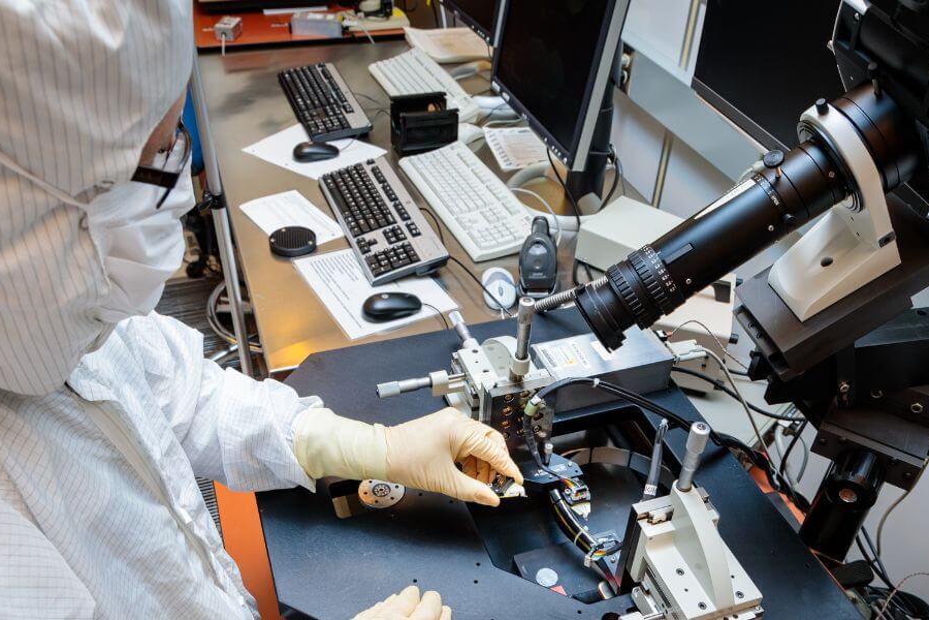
Range to the latex glove at (408, 453)? I need it in centimetres.
Answer:
84.4 cm
please estimate depth for point (382, 267)
I need it in centimetres.
Answer:
119.8 cm
How far does point (18, 288) lie from the point of view of this shot? I need it in centimetres.
Answer:
56.1 cm
